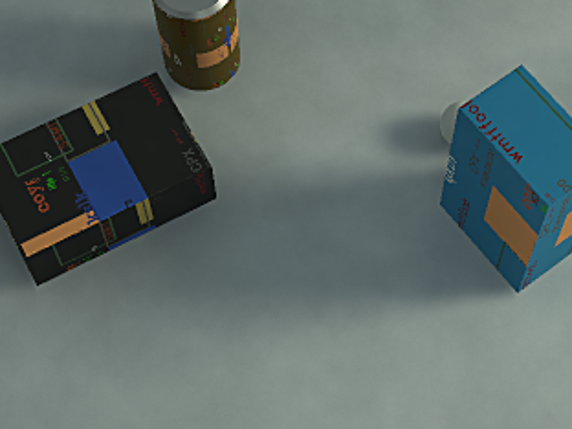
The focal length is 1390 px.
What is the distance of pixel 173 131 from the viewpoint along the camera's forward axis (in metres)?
1.122

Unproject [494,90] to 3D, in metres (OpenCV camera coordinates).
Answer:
(0.152, -0.090, 1.009)

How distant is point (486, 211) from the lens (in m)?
1.074

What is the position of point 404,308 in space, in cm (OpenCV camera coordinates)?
(9.5, 7.6, 111.8)

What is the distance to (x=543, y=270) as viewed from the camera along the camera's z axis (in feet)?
3.663

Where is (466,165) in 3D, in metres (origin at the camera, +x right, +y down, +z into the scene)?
(0.137, -0.037, 1.055)

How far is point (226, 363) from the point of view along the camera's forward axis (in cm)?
110.2

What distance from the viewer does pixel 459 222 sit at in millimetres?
1141

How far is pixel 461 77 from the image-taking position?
1.205m

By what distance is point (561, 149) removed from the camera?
0.988 meters

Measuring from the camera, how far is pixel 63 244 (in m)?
1.093

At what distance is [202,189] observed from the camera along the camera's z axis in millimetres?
1134
